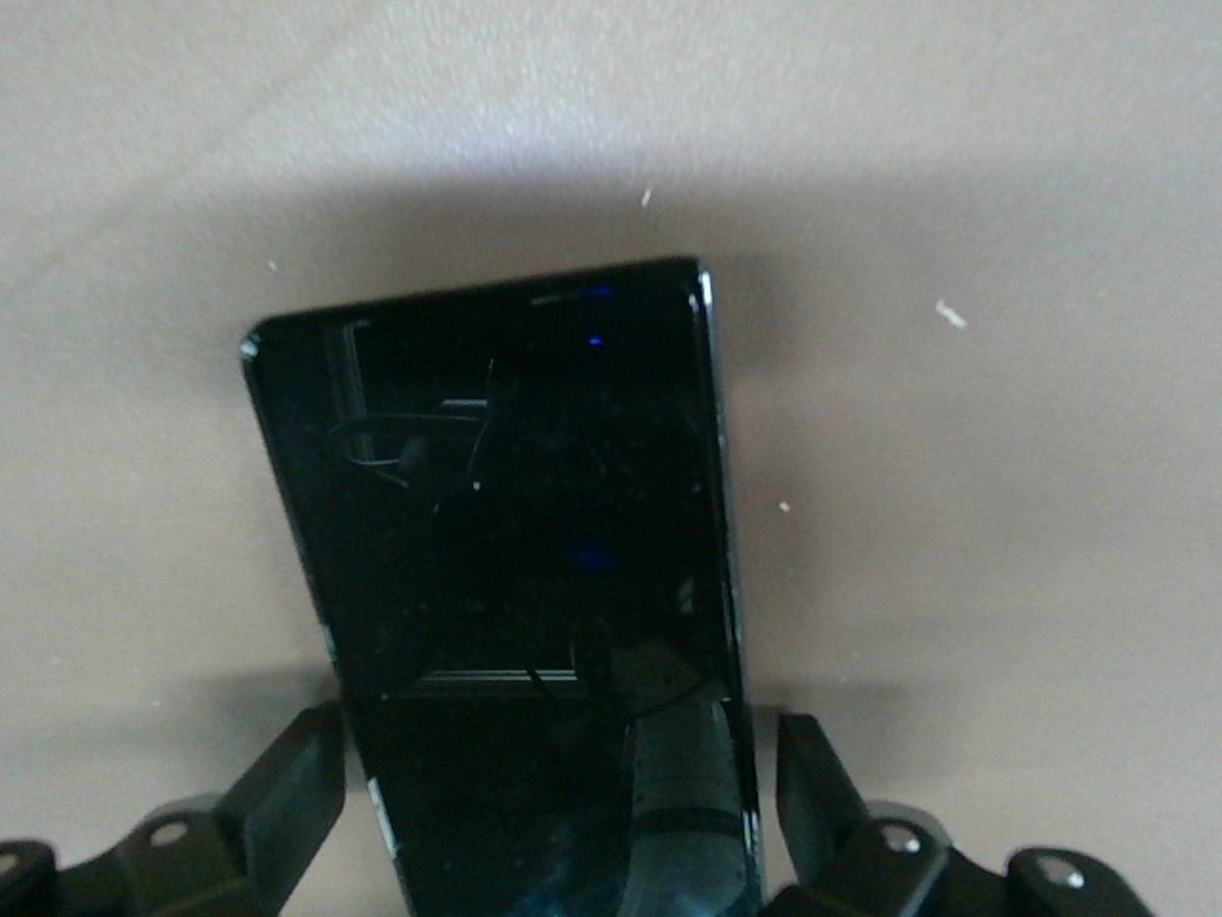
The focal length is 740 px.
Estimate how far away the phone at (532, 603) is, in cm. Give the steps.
True size ≈ 6.9 cm
Endpoints: (322, 623), (734, 584)
Size in pixels = √((734 − 322)² + (623 − 584)²) = 414 px
Depth = focal length × true size ÷ size in pixels = 740 × 6.9 ÷ 414 = 12.3 cm
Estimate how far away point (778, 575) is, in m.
0.14
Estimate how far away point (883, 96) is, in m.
0.11
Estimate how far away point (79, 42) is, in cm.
10.5
